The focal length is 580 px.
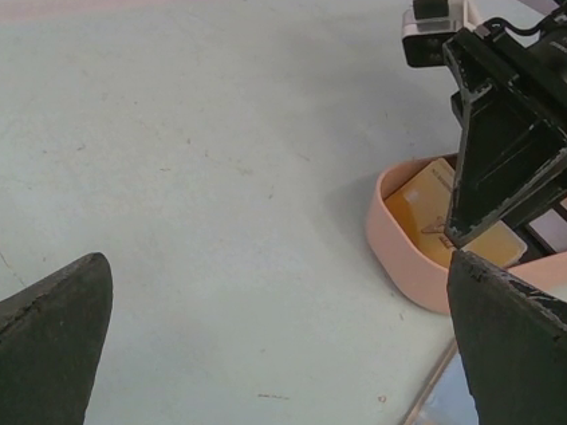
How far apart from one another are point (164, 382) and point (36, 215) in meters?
0.141

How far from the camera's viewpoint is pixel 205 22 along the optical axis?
22.24 inches

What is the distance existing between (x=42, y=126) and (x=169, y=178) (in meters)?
0.107

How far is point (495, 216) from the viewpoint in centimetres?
31.9

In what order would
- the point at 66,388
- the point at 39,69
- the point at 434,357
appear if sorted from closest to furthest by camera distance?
the point at 66,388 < the point at 434,357 < the point at 39,69

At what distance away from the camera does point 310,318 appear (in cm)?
33.4

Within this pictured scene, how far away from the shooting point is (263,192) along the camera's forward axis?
0.403 m

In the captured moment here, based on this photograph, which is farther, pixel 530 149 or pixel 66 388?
pixel 530 149

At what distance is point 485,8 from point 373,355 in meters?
0.537

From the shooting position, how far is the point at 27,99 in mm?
438

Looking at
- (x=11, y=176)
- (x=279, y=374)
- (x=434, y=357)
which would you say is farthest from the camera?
(x=11, y=176)

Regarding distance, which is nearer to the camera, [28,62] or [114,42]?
[28,62]

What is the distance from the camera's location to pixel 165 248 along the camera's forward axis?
1.166 feet

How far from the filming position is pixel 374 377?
12.30 inches

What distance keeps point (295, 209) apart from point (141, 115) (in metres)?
0.147

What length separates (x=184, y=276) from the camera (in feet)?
1.122

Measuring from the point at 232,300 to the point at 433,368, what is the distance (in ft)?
0.391

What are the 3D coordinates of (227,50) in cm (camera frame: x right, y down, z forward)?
(-5.3, -15.2, 53.5)

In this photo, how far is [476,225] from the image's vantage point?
321 millimetres

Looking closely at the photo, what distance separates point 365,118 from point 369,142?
32mm

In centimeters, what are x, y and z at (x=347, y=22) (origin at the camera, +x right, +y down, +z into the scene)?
(6.9, -20.5, 61.2)

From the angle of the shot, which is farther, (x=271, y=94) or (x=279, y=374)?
(x=271, y=94)

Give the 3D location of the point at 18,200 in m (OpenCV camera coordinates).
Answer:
(-0.169, -0.008, 0.366)
